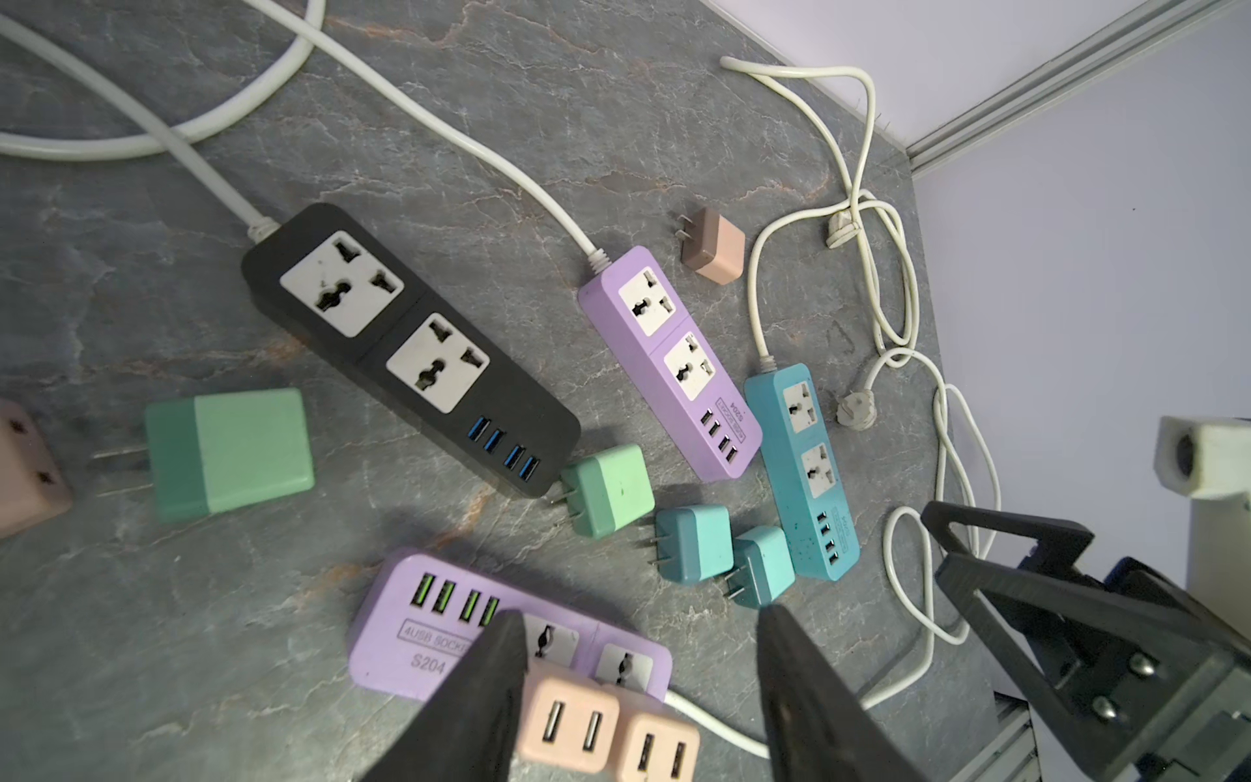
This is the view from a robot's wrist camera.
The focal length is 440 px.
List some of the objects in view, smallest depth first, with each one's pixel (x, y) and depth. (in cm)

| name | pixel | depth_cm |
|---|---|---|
| green charger | [209, 454] | 16.3 |
| purple power strip | [422, 612] | 18.8 |
| black power strip | [321, 277] | 18.9 |
| green charger | [609, 490] | 25.1 |
| teal charger | [694, 543] | 27.7 |
| purple power strip | [634, 308] | 28.6 |
| teal charger | [763, 570] | 30.6 |
| blue power strip | [810, 496] | 34.1 |

